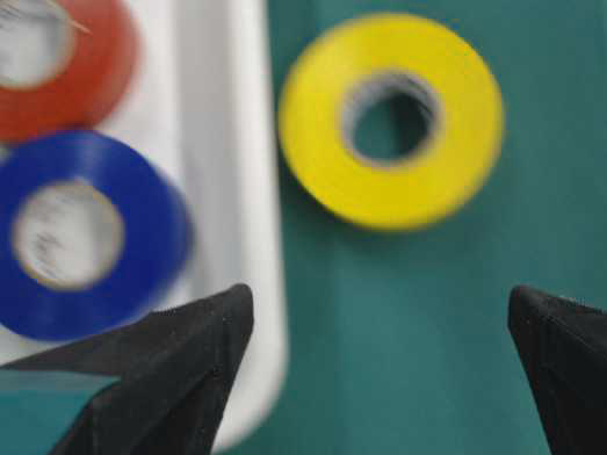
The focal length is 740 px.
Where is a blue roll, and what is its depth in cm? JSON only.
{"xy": [96, 237], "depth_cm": 26.0}
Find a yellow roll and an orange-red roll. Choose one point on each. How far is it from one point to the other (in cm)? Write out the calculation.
Yellow roll: at (373, 55), depth ≈ 25.3 cm
Orange-red roll: at (78, 95), depth ≈ 25.4 cm
Offset across the image ≈ 10.2 cm
Depth offset = 25.4 - 25.3 = 0.1 cm
Distance = √(offset across the image² + depth offset²) = √(10.2² + 0.1²) = 10.2 cm
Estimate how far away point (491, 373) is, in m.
0.255
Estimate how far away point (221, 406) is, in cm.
14.8
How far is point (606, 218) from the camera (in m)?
0.258
